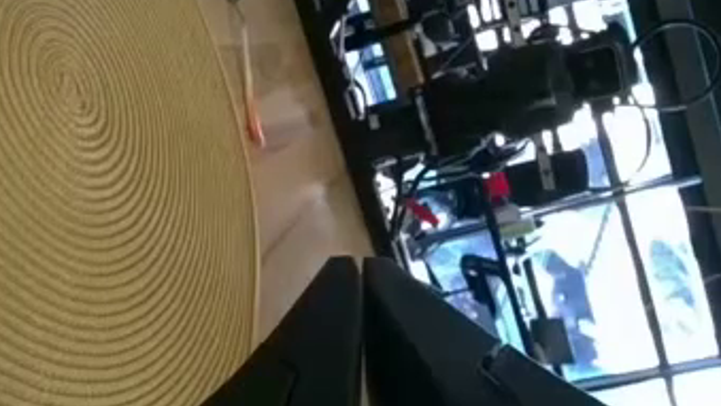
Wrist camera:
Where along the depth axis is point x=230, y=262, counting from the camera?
Roughly 40.2 cm.
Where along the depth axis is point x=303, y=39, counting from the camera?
Roughly 70.4 cm.
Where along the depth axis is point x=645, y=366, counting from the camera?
Roughly 456.3 cm.
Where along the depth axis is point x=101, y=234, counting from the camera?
Roughly 28.7 cm.
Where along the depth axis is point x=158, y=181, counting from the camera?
Roughly 34.6 cm.
